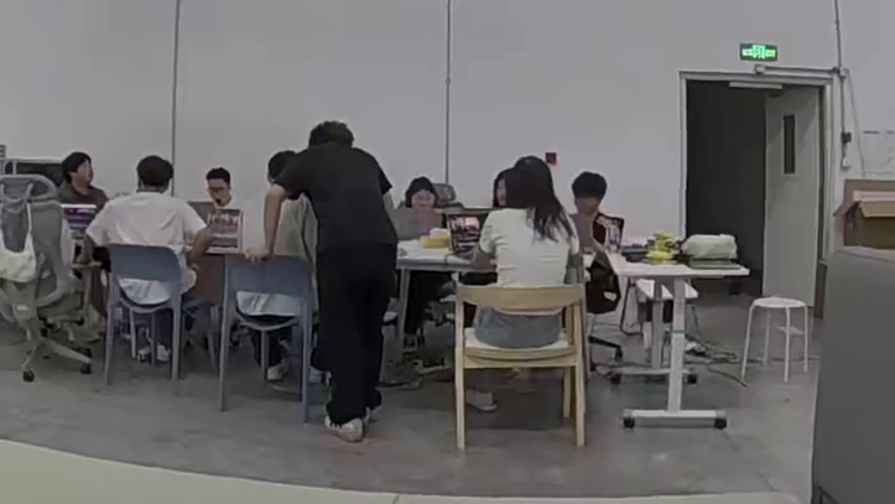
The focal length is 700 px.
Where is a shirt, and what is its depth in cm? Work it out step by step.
Position in the image: (349, 192)
Opposite edges: (334, 144), (340, 247)
Apparent span = √((340 - 334)² + (247 - 144)²) = 103 px
Real span ≈ 46.8 cm
Depth = focal length · real span / apparent span = 700 · 46.8 / 103 = 318.1 cm
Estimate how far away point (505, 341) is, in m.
2.932
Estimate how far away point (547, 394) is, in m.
3.719
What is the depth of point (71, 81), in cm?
620.7
